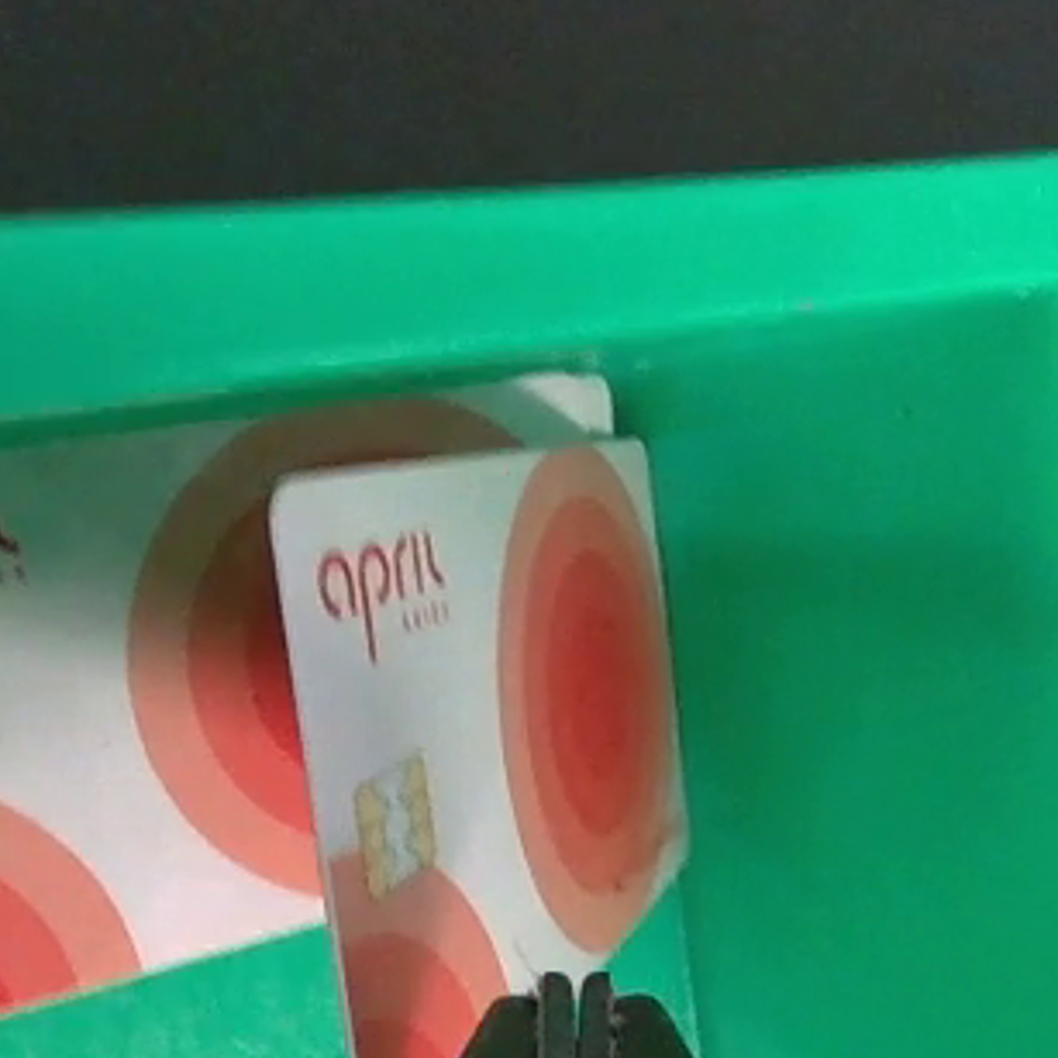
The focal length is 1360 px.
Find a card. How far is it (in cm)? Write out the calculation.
Location: (25, 670)
Edge pixels: (162, 429), (255, 937)
Apparent size = √((255 − 162)² + (937 − 429)²) = 516 px
Actual size ≈ 5.4 cm
Distance = focal length × actual size / apparent size = 1360 × 5.4 / 516 = 14.2 cm
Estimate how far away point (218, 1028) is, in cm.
15.8
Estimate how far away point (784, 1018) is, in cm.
16.6
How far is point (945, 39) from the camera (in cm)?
19.5
